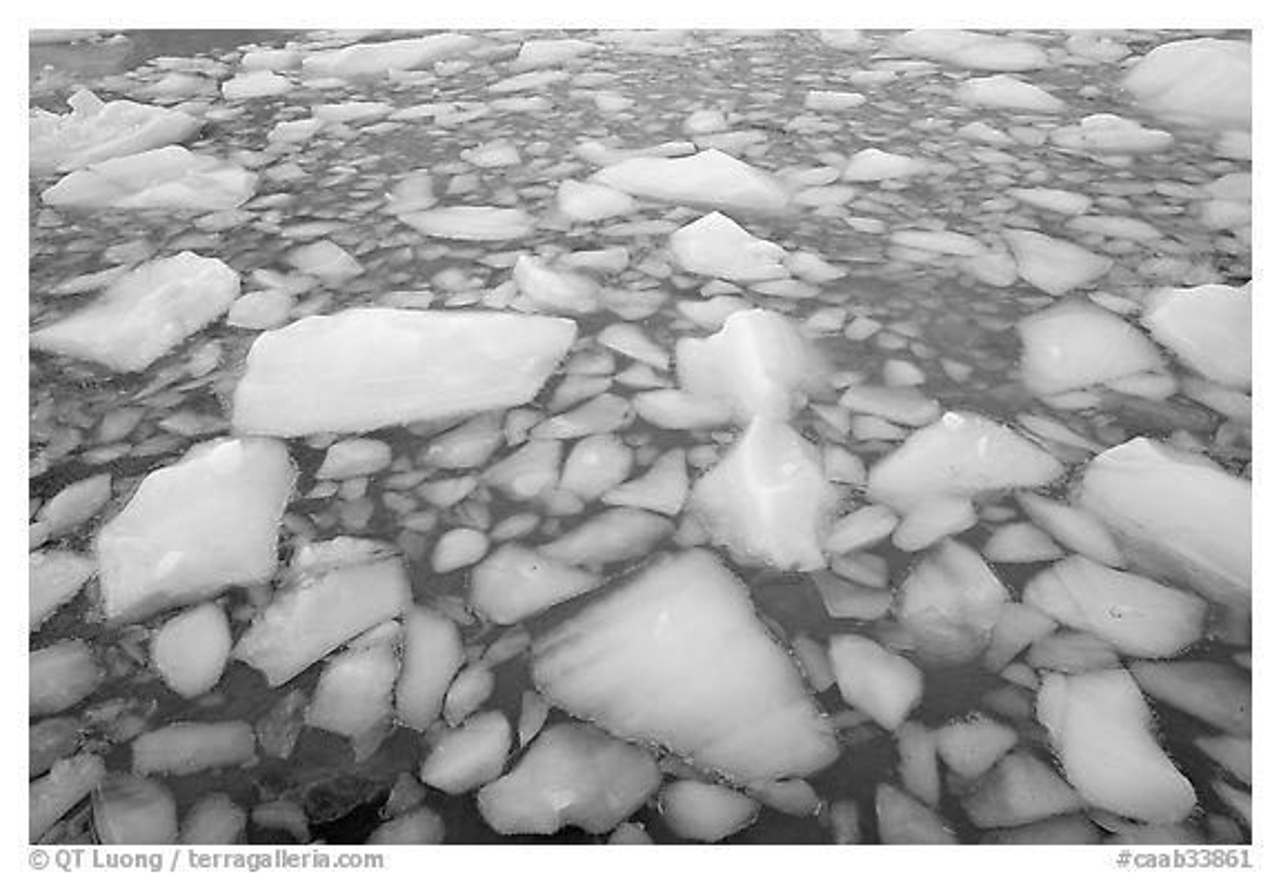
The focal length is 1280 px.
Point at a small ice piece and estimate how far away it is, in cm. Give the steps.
Pixel: (392, 370)
Endpoints: (236, 388), (570, 343)
Size in the image = √((570 − 236)² + (388 − 343)²) = 337 px
True size ≈ 110.0 cm
Distance = focal length × true size ÷ size in the image = 1280 × 110.0 ÷ 337 = 417.8 cm
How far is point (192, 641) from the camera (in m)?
3.376
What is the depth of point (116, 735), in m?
3.204
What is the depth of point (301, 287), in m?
4.785
